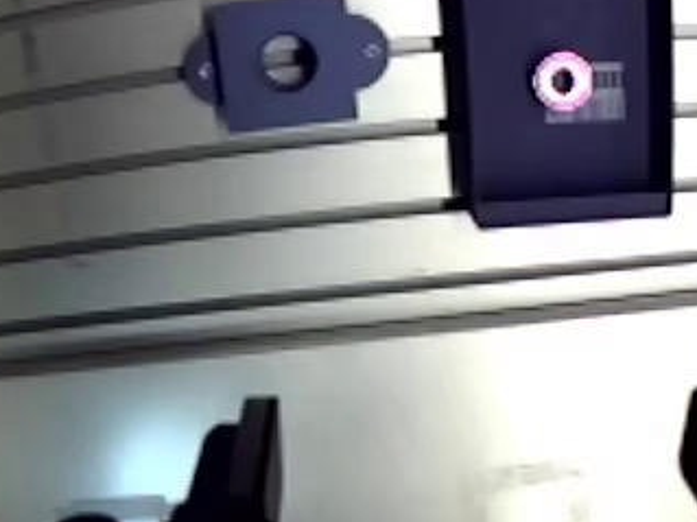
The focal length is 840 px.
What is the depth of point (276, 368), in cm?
54.0
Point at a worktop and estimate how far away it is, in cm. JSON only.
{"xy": [289, 368], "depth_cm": 54.1}
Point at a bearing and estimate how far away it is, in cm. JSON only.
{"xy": [564, 79], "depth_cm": 47.5}
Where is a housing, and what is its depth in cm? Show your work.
Position in the image: (234, 86)
Endpoints: (180, 73), (390, 49)
Span in pixels = √((390 - 180)² + (73 - 49)²) = 211 px
Physical span ≈ 12.3 cm
Depth = focal length × physical span / span in pixels = 840 × 12.3 / 211 = 49.0 cm
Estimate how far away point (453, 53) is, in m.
0.472
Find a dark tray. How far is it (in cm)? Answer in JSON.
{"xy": [553, 178], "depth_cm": 49.9}
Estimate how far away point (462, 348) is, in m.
0.539
